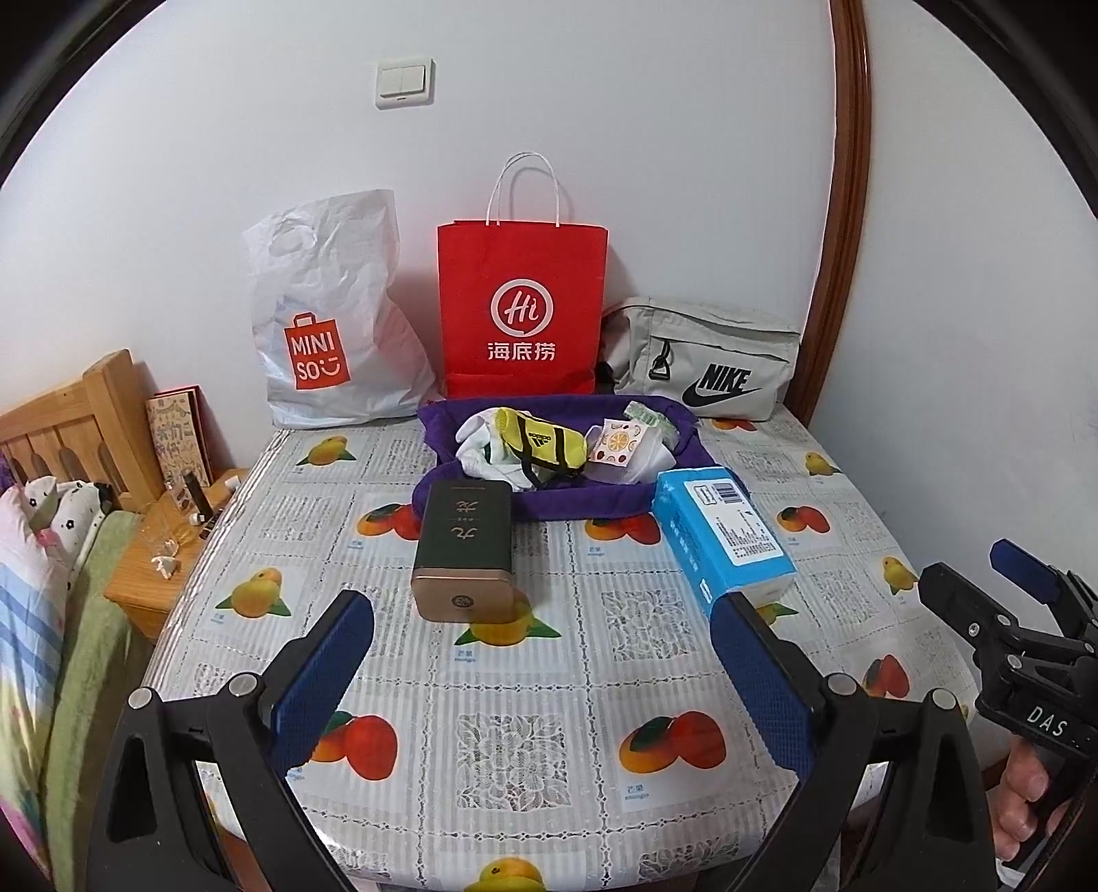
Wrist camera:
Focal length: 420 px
Operator: Say whether the blue tissue pack appears up or down from the grey Nike bag at x=707, y=357 in the image.
Robot: Down
Operator: In this wrist-camera image, is the dark green box at x=466, y=549 farther from the camera than the fruit-print packet or closer to it?
Robot: Closer
Operator: To get the grey Nike bag at x=707, y=357 to the dark green box at x=466, y=549, which way does it have to go in the frame: down or up?
Robot: Down
Operator: Is the dark green box at x=466, y=549 over 5 cm across? Write 1 for yes and 0 for no.
Robot: 1
Operator: Is the red paper bag at x=521, y=309 farther from or closer to the camera than the blue tissue pack? State which.
Robot: Farther
Operator: As the image shows it, is the fruit-print packet left or right of the white Miniso bag at x=329, y=322?
Robot: Right
Operator: Horizontally in the photo, is the path from the red paper bag at x=521, y=309 to the white Miniso bag at x=329, y=322 to the right or to the left?
Robot: Left
